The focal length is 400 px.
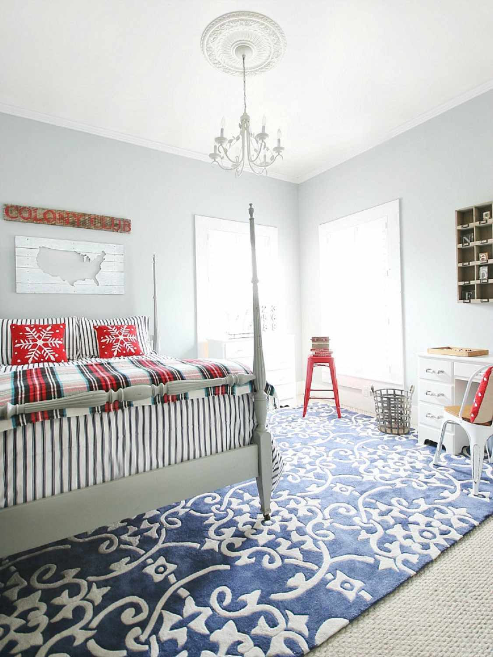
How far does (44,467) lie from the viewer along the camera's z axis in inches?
57.3

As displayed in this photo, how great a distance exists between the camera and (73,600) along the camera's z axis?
1455 mm

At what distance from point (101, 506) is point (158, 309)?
103 inches

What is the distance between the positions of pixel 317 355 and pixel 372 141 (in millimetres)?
2230

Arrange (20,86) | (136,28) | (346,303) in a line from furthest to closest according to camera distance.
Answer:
(346,303) → (20,86) → (136,28)

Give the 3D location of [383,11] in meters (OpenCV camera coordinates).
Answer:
(0.80, -1.85, 2.31)

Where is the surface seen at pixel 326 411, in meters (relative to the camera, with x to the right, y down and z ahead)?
(0.82, 0.86, 4.08)

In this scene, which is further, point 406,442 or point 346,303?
point 346,303

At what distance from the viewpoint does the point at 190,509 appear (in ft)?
7.07

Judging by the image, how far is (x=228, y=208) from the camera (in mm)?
4469

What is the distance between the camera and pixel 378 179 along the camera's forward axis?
3984mm

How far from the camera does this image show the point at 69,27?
2.40 meters

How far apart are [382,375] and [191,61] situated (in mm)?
3185

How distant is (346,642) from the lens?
126 cm

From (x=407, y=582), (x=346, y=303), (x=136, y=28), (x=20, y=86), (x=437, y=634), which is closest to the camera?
(x=437, y=634)

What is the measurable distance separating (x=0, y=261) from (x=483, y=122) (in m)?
4.03

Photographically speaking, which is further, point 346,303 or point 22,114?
point 346,303

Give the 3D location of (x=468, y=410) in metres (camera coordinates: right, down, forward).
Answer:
(1.37, 0.51, 2.45)

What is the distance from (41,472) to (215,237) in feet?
11.0

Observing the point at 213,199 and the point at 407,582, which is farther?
the point at 213,199

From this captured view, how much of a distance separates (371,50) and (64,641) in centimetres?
348

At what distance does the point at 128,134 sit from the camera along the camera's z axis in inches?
149

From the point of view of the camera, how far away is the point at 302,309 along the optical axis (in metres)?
5.08
